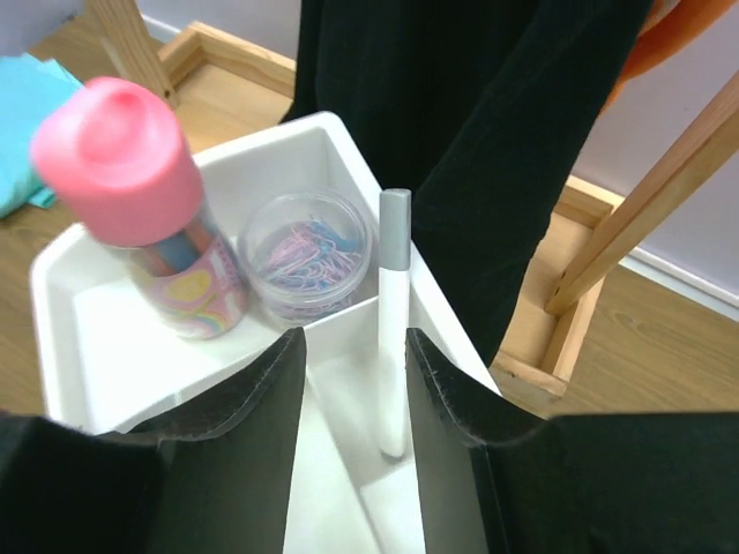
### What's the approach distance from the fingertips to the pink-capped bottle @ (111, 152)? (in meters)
0.028 m forward.

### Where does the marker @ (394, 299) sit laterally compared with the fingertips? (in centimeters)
Just about 1.5 cm to the right.

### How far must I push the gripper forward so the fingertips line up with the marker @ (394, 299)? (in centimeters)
That'd be 2.9 cm.

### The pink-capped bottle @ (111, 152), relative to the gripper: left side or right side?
Pretty sure it's left.

